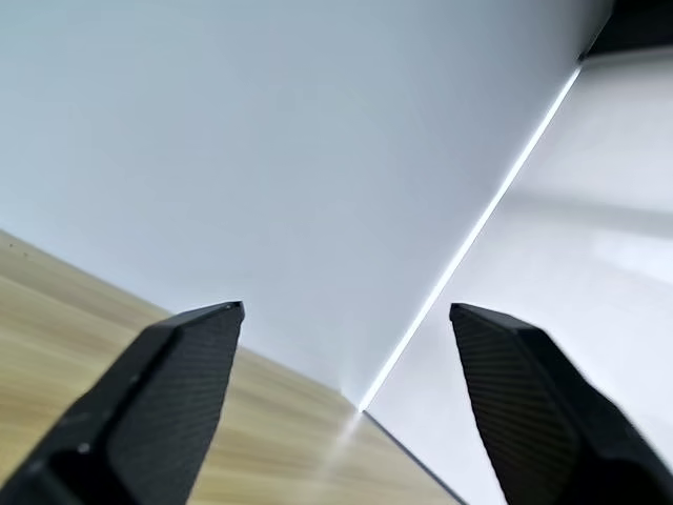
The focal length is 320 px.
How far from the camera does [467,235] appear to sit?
100.3 cm

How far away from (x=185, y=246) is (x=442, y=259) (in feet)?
2.356

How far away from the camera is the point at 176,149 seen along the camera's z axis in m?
0.533

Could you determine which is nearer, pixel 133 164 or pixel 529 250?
pixel 133 164

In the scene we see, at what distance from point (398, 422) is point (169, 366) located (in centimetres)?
97.6

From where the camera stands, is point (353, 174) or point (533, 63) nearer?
point (353, 174)

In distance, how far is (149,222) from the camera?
1.794ft

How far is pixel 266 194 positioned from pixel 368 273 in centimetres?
34.5

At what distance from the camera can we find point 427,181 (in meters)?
0.850

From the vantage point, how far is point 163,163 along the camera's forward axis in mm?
528

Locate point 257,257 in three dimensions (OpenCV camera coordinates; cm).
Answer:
(-17.7, -3.6, 67.2)

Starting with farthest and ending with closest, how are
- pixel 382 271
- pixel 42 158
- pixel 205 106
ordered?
pixel 382 271 → pixel 205 106 → pixel 42 158

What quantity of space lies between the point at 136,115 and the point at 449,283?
882mm

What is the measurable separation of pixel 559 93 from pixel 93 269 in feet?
4.349

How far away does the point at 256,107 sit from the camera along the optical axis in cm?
57.3

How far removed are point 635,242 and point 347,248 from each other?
71.6 cm

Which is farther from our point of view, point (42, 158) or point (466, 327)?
point (42, 158)

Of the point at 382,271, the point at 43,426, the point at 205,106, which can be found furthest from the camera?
the point at 382,271

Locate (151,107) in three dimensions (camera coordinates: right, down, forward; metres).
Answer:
(-0.295, -0.260, 0.499)

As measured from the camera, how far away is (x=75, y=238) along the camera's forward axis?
0.504 metres

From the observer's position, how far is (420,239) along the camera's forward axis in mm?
906

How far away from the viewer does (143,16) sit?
45.8 centimetres

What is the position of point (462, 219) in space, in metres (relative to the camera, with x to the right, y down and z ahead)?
(0.368, -0.166, 0.966)
